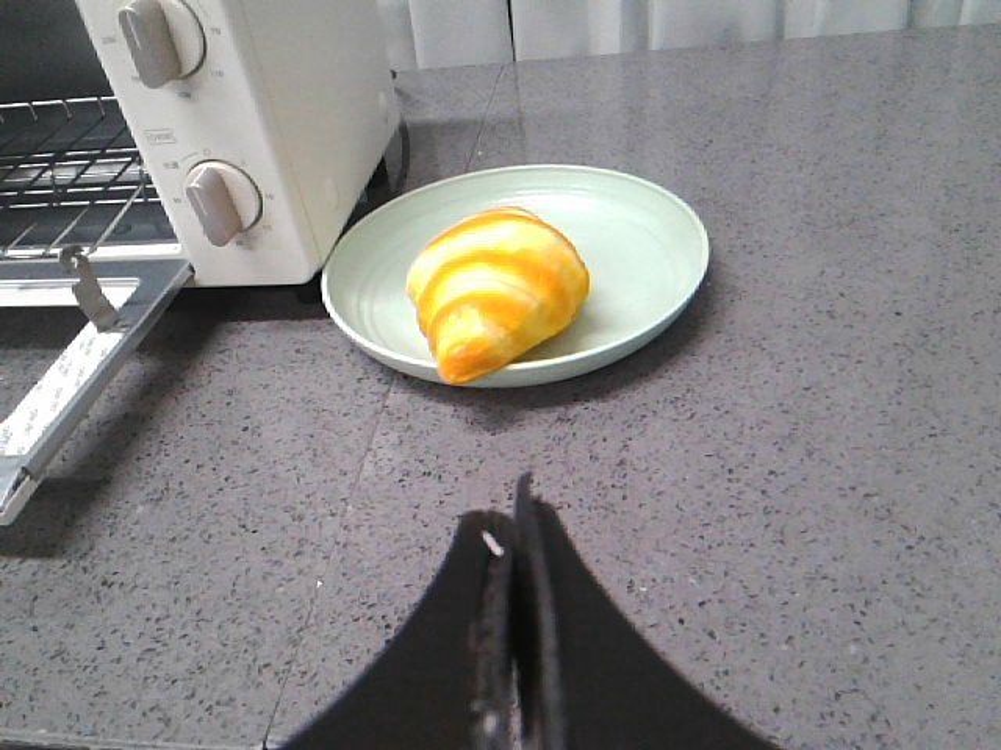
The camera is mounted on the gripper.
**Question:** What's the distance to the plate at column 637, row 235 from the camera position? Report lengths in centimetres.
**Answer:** About 42.6 cm from the camera.

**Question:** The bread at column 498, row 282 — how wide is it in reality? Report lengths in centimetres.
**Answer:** About 7.6 cm.

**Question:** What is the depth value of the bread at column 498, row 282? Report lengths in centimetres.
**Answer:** I'd say 31.8 cm.

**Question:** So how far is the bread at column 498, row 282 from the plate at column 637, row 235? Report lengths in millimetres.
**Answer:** Approximately 138 mm.

